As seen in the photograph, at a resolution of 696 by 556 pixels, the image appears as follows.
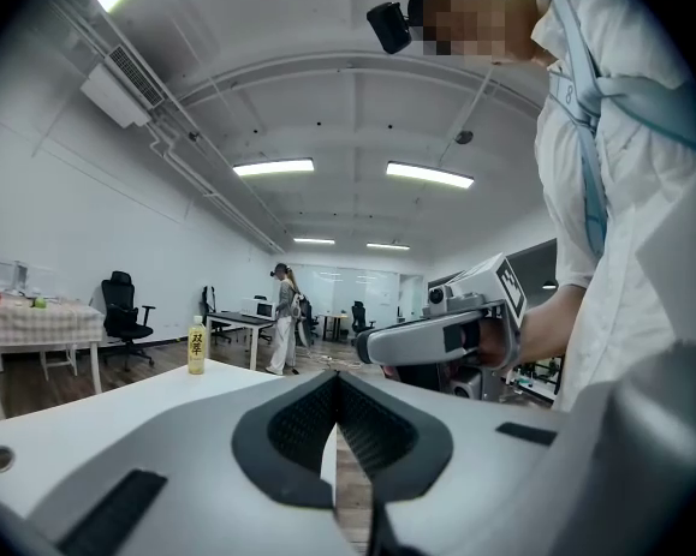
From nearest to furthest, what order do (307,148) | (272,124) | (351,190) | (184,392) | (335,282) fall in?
(184,392), (272,124), (307,148), (351,190), (335,282)

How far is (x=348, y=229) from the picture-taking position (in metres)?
5.74

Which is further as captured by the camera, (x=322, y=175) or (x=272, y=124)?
(x=322, y=175)

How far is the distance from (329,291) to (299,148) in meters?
4.07

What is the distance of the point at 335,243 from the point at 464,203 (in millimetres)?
3886

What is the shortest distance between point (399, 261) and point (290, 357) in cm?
459.3

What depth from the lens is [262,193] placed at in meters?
4.03

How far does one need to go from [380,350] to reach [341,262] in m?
5.80

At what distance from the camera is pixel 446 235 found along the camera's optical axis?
507.1 centimetres

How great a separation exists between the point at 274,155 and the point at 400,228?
3985mm

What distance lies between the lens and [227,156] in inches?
104.75

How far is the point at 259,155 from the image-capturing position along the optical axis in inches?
108.40

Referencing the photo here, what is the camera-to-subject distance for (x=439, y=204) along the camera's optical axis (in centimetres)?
397.0

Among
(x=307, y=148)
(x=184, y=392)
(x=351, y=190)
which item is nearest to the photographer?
(x=184, y=392)

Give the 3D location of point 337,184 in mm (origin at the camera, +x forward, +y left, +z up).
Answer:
(3685, 215, 2033)

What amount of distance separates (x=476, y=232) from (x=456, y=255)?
0.93 metres

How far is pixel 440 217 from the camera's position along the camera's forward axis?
451.3 centimetres

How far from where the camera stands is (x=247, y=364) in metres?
2.30

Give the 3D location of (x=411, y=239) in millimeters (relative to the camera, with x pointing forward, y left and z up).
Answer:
(6026, -2185, 1325)

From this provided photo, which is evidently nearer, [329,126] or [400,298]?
[329,126]

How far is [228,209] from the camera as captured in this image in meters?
3.16

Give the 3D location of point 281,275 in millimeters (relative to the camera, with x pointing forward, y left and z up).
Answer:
(2615, 993, 41)

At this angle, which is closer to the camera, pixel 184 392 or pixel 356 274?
pixel 184 392
